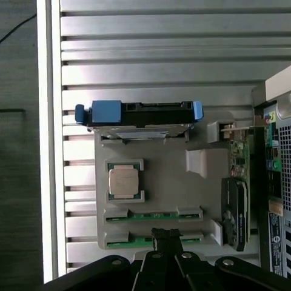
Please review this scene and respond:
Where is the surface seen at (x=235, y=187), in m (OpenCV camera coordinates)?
(0.114, 0.054, 0.299)

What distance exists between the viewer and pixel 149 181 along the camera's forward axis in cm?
36.8

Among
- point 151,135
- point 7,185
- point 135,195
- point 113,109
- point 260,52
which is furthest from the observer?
point 7,185

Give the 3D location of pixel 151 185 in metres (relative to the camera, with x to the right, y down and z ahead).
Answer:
(0.010, 0.061, 0.368)

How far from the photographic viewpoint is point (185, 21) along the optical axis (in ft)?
1.270

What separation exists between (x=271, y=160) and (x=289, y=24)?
23.3cm

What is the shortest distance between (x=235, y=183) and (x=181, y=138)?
3.66 inches

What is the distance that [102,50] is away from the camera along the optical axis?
0.387m

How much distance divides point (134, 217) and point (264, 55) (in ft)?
1.095

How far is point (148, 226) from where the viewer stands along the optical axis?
0.367m

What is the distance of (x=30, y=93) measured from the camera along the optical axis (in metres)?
1.251

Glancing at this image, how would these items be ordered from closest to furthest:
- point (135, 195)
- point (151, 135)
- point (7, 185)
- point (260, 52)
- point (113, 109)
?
1. point (113, 109)
2. point (151, 135)
3. point (135, 195)
4. point (260, 52)
5. point (7, 185)

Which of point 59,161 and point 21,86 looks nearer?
point 59,161

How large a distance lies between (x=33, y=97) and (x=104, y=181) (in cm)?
106.1

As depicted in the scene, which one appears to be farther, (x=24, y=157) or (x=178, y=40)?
(x=24, y=157)

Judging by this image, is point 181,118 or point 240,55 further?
point 240,55

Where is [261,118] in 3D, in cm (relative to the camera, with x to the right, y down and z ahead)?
(12.6, -3.0, 25.3)

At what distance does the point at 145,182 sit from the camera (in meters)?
0.368

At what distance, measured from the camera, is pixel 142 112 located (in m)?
0.224

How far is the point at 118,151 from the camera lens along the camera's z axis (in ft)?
1.219

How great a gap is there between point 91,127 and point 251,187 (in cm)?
27.8

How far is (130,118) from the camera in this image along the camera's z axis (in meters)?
0.224

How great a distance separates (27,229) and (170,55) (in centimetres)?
117.9
